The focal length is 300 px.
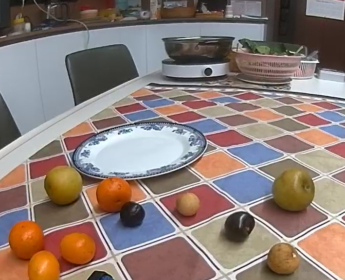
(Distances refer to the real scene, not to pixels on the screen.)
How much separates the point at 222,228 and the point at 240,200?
2.26 inches

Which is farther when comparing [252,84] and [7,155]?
[252,84]

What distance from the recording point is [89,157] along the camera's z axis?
1.565 feet

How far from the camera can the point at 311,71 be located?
1.10m

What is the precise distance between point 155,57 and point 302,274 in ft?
7.18

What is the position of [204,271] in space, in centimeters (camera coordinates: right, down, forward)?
(2.5, 11.5, 24.5)

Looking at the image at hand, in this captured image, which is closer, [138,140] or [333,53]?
[138,140]

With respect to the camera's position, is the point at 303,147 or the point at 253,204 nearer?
the point at 253,204

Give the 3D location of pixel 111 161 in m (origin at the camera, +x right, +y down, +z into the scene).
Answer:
(-0.096, 0.032, 0.467)

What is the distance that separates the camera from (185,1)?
232.5 centimetres

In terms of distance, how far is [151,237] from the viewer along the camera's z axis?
11.63 inches

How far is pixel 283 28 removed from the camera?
7.637 feet

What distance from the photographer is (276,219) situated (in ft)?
1.00

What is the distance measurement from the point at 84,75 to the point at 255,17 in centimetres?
155.1

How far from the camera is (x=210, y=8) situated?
2.22m

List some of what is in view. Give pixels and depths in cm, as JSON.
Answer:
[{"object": "tan fruit", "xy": [282, 259], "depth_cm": 22.3}]

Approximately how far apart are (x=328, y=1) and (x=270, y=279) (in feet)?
8.46

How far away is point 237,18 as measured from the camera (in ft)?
6.92
